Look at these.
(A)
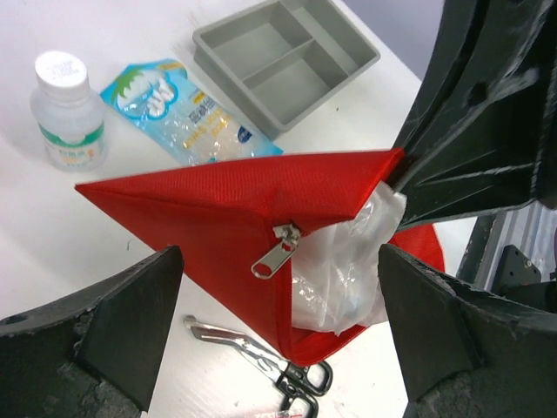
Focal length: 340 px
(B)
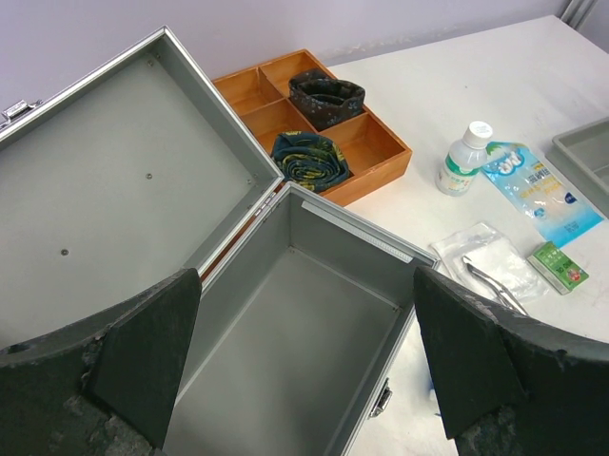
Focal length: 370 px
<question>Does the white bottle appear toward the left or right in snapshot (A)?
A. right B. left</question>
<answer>B</answer>
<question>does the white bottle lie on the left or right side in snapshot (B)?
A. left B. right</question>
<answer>B</answer>
